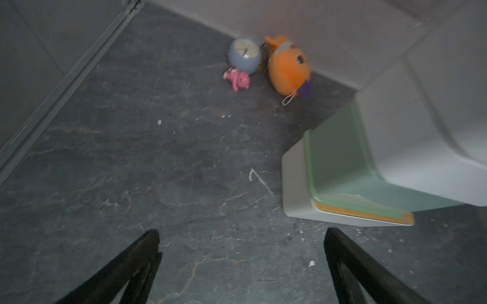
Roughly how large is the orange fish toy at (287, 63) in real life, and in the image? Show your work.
Actual size ≈ 16.3 cm
Edges: (280, 35), (295, 96)
Apparent size = √((295 − 280)² + (96 − 35)²) = 63 px
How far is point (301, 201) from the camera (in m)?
0.279
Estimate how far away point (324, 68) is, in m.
0.588
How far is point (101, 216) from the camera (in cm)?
24.9
